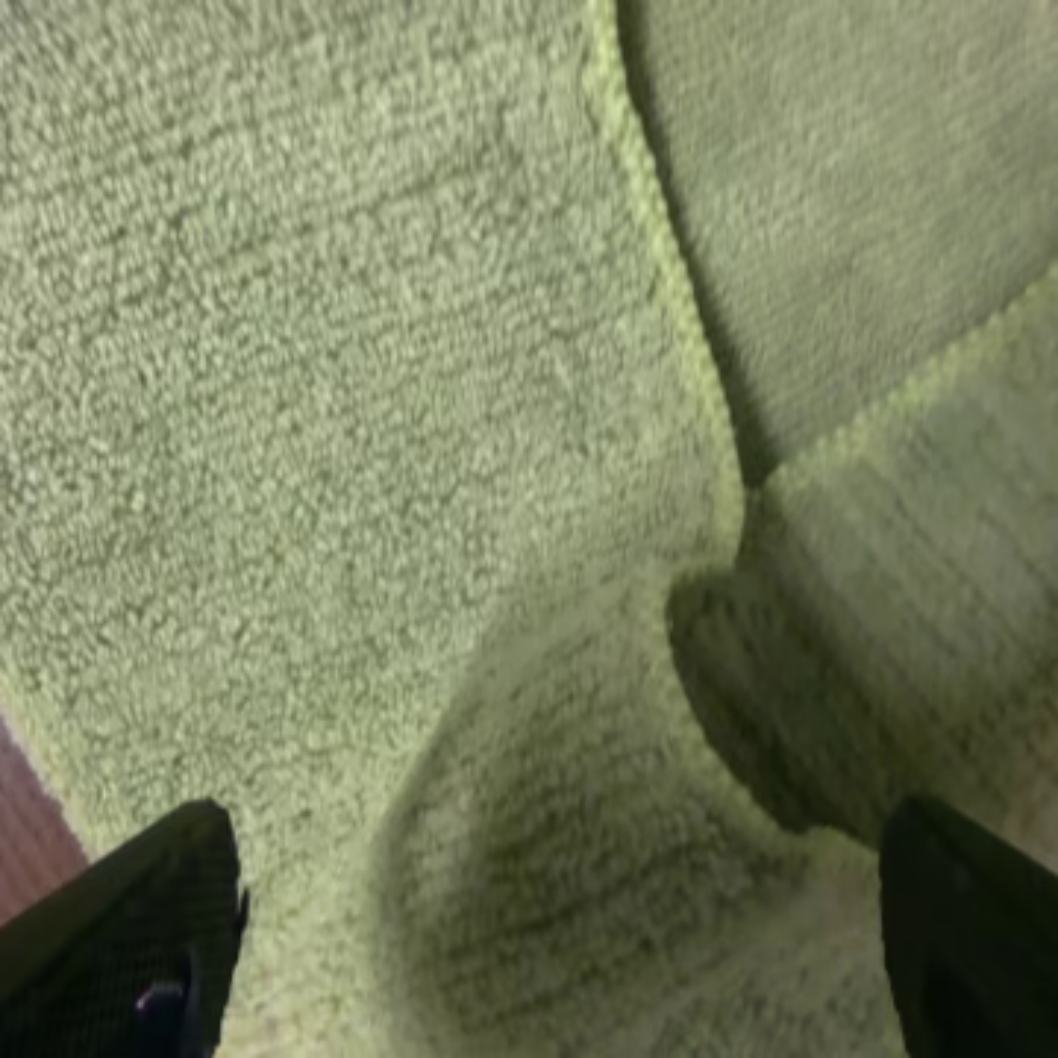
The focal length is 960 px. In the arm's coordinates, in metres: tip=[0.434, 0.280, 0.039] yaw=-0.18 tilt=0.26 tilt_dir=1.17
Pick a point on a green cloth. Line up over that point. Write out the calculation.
Green cloth: pixel (224, 280)
Spot straight below the gripper: (528, 705)
Offset right in the image ≈ -0.041 m
Offset up in the image ≈ 0.061 m
Image right, in the arm's axes = (cos(yaw), sin(yaw)) = (cos(-0.18), sin(-0.18)) = (0.984, -0.179)
Image up, in the arm's axes = (-sin(yaw), cos(yaw)) = (0.179, 0.984)
Move = offset right × image right + offset up × image up = -0.041 × (0.984, -0.179) + 0.061 × (0.179, 0.984) = (-0.029, 0.067) m
Goal = tip + move = (0.434, 0.280) + (-0.029, 0.067) = (0.405, 0.347) m
Length of the move = √((-0.029)² + 0.067²) = 0.073 m
Lined up to begin with (within 0.02 m)? 0.073 ≥ 0.02, so no
